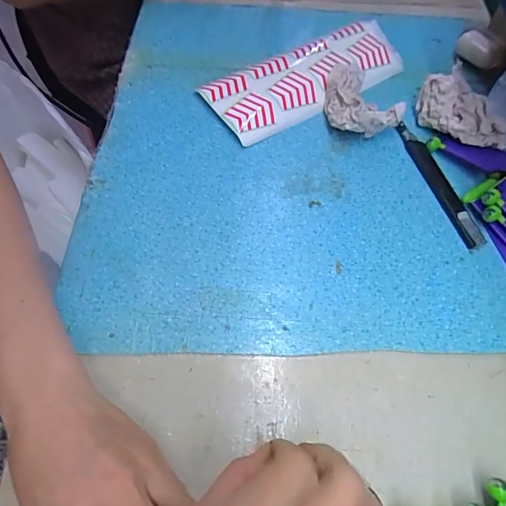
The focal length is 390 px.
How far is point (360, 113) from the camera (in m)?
0.377
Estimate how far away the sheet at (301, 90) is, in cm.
41.6
